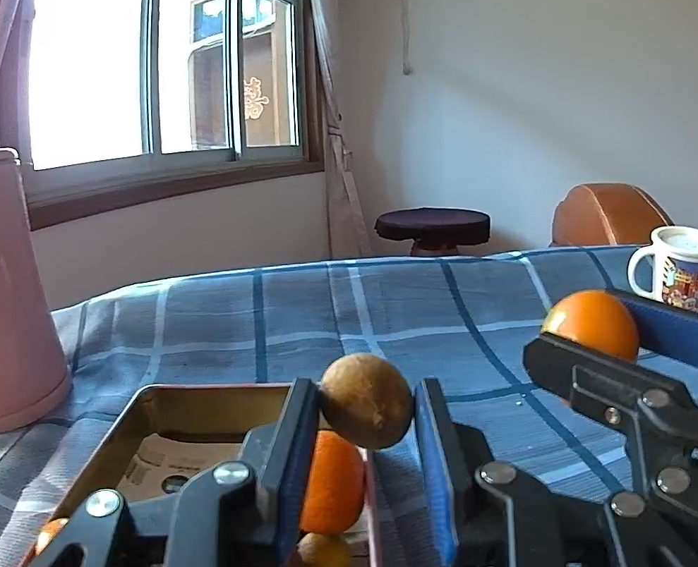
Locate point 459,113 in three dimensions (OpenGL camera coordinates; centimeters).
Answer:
(64.7, 101.2, -236.1)

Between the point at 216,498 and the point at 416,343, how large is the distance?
1.104ft

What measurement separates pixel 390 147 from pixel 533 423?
2.491 m

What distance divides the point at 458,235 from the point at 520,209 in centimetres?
62.1

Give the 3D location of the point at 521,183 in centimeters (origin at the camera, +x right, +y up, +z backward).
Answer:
(101.3, 59.5, -235.6)

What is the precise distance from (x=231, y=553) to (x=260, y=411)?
0.694 ft

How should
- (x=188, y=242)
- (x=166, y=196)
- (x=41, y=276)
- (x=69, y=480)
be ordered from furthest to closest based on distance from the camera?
(x=188, y=242), (x=166, y=196), (x=41, y=276), (x=69, y=480)

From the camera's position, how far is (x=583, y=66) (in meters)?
1.989

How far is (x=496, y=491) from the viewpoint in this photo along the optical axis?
7.1 centimetres

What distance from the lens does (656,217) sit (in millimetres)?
1163

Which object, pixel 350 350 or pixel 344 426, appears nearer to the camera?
pixel 344 426

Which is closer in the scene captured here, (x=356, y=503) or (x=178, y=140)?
(x=356, y=503)

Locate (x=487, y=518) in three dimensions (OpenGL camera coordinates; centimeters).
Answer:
(2.6, -4.5, -7.0)

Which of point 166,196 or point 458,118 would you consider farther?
point 458,118

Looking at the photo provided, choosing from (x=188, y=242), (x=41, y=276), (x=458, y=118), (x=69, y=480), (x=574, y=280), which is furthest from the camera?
(x=458, y=118)

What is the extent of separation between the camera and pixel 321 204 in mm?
2479

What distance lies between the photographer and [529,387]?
32.2cm

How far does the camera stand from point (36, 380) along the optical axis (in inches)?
11.64

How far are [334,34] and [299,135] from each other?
2.060ft

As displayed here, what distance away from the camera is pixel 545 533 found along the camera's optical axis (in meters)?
0.059

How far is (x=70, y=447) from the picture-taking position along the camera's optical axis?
25.5 centimetres

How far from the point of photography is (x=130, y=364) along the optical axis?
0.366 m

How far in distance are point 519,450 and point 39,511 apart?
0.310m
